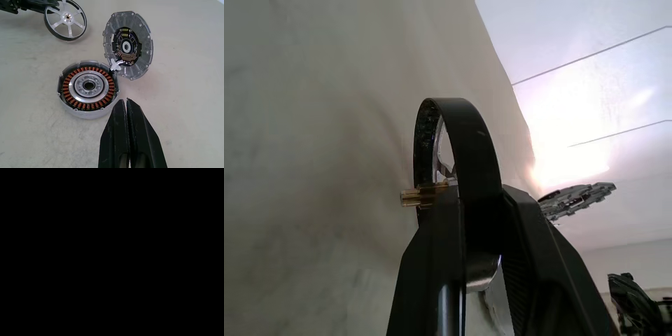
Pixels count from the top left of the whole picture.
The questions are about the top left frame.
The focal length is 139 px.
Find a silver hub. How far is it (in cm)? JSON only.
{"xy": [88, 86], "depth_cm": 20.5}
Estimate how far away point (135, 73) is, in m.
0.19
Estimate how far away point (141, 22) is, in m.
0.15
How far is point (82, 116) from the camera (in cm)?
18.4
